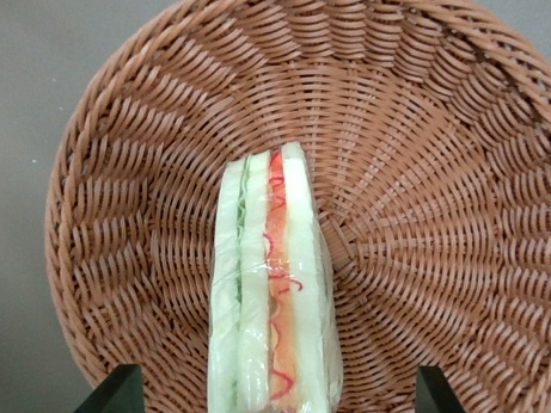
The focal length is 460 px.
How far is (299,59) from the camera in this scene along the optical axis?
0.270m

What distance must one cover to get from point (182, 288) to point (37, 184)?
0.116 m

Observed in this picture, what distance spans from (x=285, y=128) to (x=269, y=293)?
0.380 feet

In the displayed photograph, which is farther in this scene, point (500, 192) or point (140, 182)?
point (140, 182)

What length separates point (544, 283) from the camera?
0.779 ft

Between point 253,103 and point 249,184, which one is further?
point 253,103

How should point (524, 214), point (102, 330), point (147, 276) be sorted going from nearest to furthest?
1. point (524, 214)
2. point (102, 330)
3. point (147, 276)

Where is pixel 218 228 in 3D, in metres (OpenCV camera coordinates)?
(-0.027, 0.011, 0.222)

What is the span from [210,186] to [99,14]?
12.4cm

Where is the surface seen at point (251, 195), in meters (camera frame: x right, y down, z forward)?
(-0.011, -0.005, 0.218)

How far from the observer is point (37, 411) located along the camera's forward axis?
0.330m

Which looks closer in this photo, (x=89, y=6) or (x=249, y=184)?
(x=249, y=184)

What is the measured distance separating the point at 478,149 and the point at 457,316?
101 millimetres

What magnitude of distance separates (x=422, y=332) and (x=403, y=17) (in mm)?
179

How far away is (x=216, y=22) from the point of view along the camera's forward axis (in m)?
0.238

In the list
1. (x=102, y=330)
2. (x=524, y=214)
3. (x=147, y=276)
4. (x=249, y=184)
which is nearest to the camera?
(x=249, y=184)

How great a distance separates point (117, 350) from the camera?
269 mm

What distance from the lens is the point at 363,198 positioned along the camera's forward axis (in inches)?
10.77

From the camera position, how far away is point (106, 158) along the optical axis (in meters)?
0.262

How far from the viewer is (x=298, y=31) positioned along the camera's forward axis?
251 millimetres

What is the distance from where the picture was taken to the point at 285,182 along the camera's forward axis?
21.8 centimetres

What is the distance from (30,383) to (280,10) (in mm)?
293

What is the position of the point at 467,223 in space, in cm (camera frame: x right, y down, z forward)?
(11.3, 1.0, 26.4)
